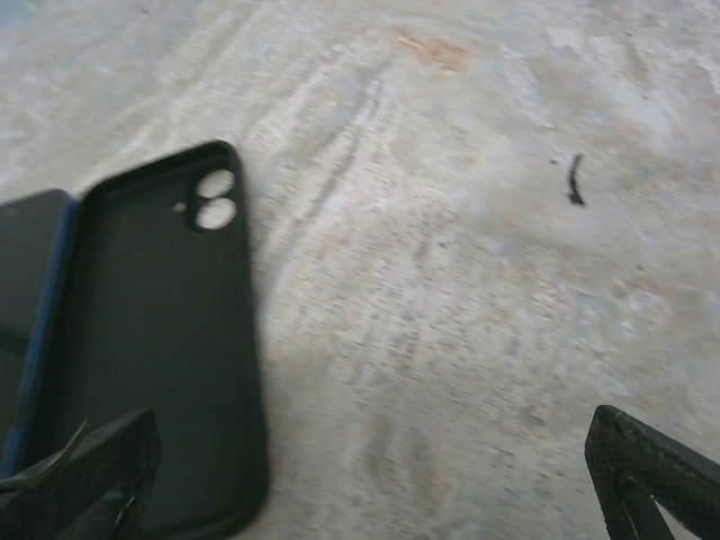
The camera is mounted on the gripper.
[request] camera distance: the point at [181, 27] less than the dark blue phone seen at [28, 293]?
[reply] no
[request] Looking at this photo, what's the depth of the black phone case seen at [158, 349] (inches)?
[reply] 6in
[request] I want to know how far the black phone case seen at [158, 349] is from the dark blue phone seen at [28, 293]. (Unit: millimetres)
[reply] 58mm
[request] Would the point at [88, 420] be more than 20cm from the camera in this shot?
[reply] no
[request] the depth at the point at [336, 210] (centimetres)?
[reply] 17cm
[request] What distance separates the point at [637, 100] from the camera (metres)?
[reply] 0.17m
